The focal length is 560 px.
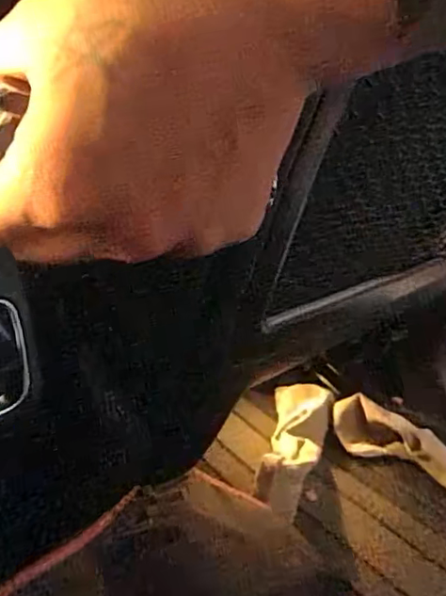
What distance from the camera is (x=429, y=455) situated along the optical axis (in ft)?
2.325

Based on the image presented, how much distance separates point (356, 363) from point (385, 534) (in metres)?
0.244

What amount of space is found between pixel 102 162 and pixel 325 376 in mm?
722

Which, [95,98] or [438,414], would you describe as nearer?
[95,98]

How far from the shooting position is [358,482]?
68.9 centimetres

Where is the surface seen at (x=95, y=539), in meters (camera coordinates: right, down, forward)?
(-0.105, 0.194, 0.488)

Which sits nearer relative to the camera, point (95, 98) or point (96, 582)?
point (95, 98)

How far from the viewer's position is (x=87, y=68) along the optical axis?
0.449ft

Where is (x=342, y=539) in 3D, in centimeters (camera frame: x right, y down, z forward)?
(12.5, 24.6, 62.8)

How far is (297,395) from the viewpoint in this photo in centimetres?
76.6

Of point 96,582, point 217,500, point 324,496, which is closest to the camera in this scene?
point 96,582

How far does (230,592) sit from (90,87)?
19.92 inches

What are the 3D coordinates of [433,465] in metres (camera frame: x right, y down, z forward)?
(0.250, 0.193, 0.705)

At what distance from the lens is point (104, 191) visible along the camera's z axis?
146 millimetres

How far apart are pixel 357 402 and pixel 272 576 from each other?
25.4 cm

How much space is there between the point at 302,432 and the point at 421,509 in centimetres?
15.2

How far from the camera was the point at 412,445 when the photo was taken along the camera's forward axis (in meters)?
0.718

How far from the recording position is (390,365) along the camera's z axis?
2.719 ft

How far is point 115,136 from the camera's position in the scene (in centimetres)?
14.0

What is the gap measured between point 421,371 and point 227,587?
16.72 inches

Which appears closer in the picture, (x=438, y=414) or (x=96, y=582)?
(x=96, y=582)

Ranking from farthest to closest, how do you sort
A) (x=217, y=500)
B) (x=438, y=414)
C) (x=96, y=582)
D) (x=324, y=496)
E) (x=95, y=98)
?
(x=438, y=414) → (x=324, y=496) → (x=217, y=500) → (x=96, y=582) → (x=95, y=98)

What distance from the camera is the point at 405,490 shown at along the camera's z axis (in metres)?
0.690
